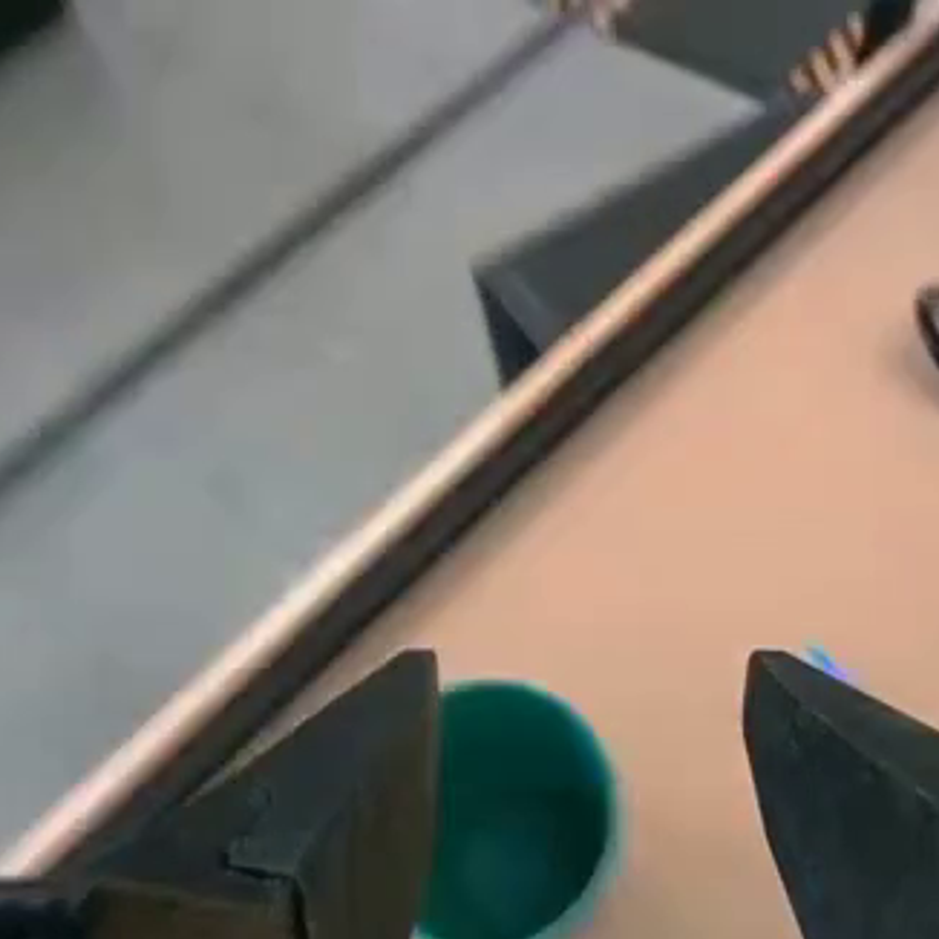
Does pointing the jaws straight at the green cup require an upward or a downward shift in the gripper camera image?
A. up
B. down
B
From the tips of the fingers, how far forward along the approach axis is the green cup?
A. 0.194 meters
B. 0.331 meters
A
What's the horizontal offset of the green cup from the tool tip in this view (m)?
0.006 meters left
